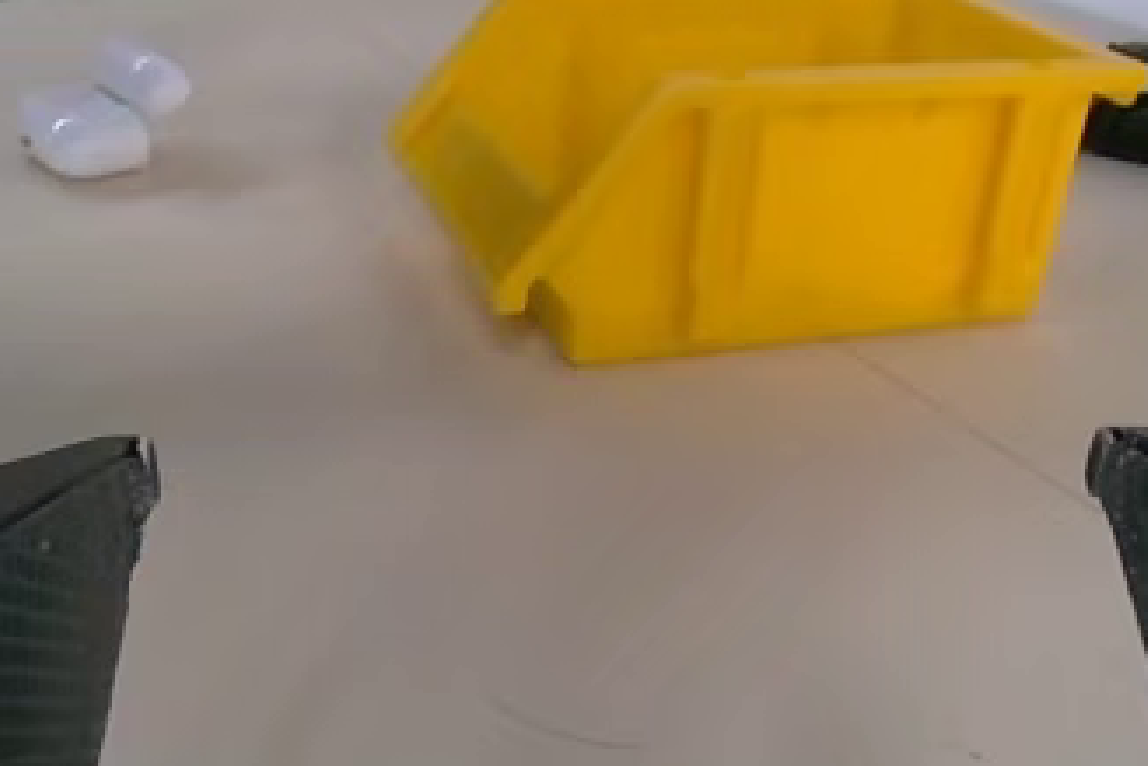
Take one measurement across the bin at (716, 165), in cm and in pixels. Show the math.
Physical span ≈ 18.9 cm
Edges: (407, 170), (1072, 161)
Apparent span = √((1072 − 407)² + (170 − 161)²) = 665 px
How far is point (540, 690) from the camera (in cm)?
24.6
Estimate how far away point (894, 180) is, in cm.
35.8
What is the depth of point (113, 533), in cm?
9.5
